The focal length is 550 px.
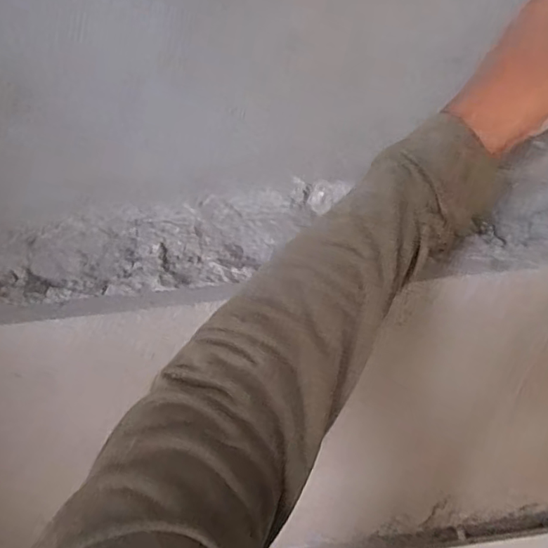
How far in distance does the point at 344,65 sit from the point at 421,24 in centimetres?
5.9

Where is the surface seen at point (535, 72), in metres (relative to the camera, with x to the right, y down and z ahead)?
(0.150, -0.117, 0.325)

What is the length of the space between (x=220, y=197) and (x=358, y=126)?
0.431 ft

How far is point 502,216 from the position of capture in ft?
1.728

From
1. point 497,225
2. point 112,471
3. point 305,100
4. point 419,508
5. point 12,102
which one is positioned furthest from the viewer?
point 419,508

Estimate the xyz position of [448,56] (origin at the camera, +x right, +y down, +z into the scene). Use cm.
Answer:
(12.8, -16.2, 41.0)

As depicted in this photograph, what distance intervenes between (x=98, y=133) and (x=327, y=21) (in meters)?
0.188

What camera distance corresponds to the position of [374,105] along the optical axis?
427mm

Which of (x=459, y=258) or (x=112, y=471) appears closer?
(x=112, y=471)

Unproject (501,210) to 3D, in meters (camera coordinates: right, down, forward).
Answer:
(0.209, -0.061, 0.528)

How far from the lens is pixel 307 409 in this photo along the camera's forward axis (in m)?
0.306

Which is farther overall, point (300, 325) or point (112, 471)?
point (300, 325)

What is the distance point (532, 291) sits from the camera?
0.495 meters

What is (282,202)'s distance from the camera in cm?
49.0

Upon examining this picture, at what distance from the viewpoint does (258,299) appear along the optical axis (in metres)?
0.306

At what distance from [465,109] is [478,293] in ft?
0.629

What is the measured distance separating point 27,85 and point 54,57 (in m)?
0.030

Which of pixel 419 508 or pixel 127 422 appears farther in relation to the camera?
pixel 419 508

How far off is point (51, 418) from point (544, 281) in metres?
0.455

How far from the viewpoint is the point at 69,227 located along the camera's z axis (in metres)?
0.462

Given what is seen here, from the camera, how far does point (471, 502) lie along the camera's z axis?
0.846 meters

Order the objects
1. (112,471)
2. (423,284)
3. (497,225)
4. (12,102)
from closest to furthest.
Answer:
(112,471)
(12,102)
(423,284)
(497,225)

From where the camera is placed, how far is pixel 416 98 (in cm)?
42.7
